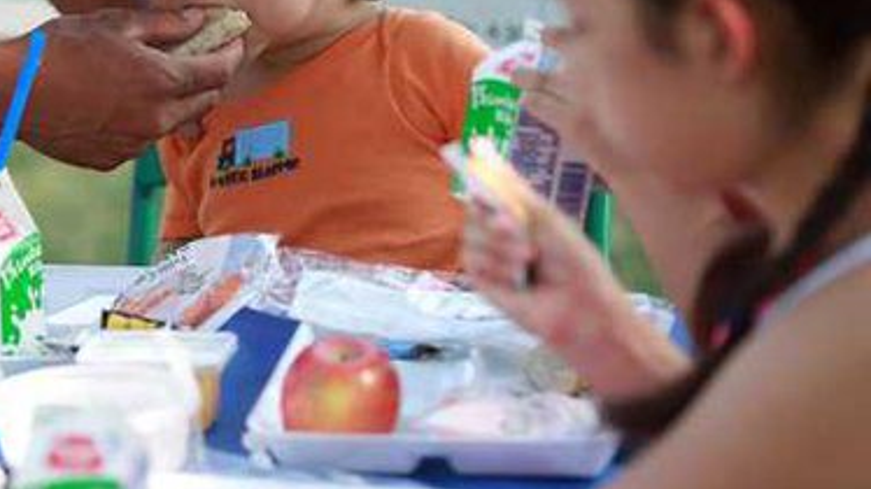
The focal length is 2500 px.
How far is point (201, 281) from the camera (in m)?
2.506
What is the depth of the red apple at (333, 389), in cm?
208.6
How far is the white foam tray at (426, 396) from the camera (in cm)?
205.9
